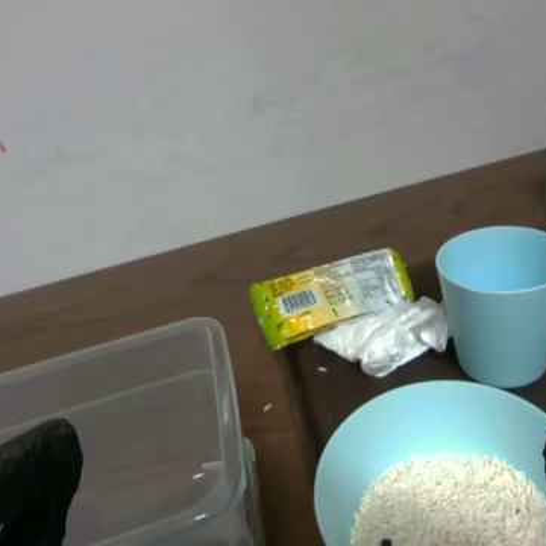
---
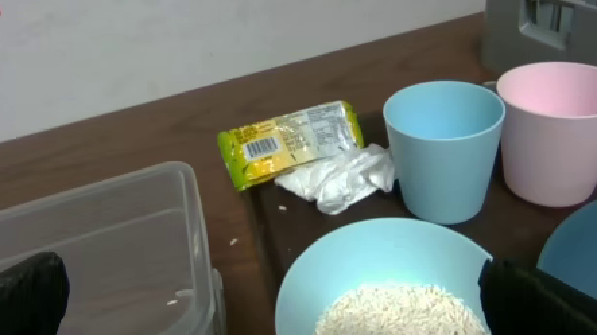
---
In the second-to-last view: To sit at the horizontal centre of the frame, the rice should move left.
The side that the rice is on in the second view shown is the right.
